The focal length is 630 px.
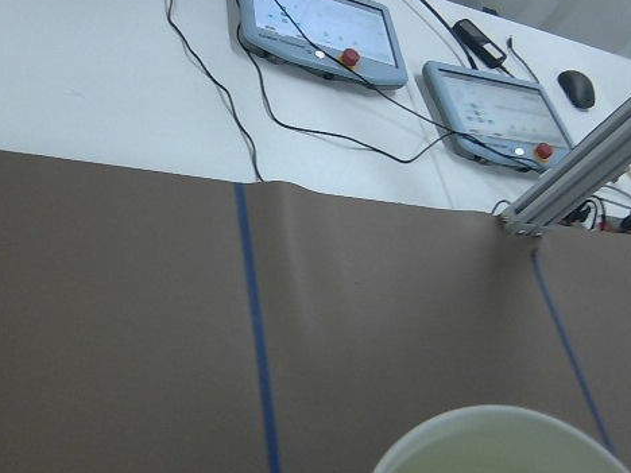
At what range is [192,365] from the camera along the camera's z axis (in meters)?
0.522

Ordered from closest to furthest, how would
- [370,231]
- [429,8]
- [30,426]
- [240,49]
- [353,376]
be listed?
[30,426] → [353,376] → [370,231] → [240,49] → [429,8]

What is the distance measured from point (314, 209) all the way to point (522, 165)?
54.2cm

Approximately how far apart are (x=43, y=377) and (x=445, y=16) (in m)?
1.137

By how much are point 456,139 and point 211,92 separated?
16.38 inches

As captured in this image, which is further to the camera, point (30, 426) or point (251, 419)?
point (251, 419)

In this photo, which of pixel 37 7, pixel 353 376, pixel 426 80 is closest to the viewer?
pixel 353 376

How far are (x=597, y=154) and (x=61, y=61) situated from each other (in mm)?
656

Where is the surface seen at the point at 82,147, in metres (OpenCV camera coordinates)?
(-0.270, -0.103, 0.725)

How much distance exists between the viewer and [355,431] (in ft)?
1.823

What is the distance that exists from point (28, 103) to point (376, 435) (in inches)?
21.17

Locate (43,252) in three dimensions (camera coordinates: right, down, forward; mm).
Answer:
(-225, 13, 519)

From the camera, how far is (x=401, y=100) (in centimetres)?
107.1

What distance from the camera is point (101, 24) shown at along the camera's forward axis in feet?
2.809

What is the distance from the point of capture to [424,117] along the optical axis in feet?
3.482

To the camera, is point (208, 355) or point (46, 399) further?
point (208, 355)

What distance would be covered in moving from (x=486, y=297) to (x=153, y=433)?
41.5 centimetres

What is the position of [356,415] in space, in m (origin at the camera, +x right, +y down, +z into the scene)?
(0.037, 0.160, 0.565)

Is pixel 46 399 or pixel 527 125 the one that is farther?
pixel 527 125

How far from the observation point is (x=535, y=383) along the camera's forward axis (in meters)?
0.688

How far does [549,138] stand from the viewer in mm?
1165

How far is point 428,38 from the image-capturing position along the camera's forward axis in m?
1.236

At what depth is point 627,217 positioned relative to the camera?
3.569ft
